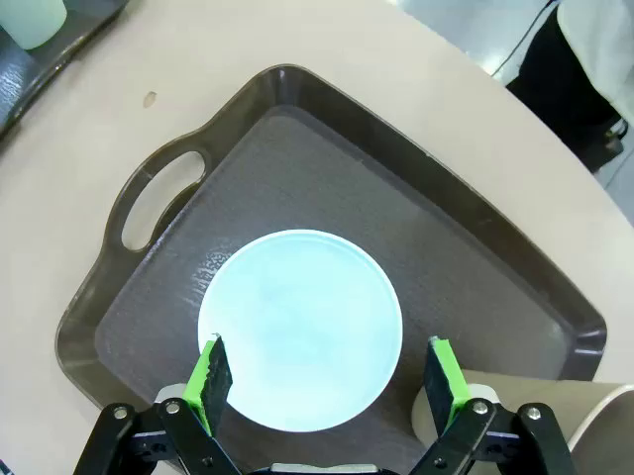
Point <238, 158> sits 25.2 cm from the camera.
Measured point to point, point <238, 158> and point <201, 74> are 8.9 cm apart.
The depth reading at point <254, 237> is 24.6 cm.
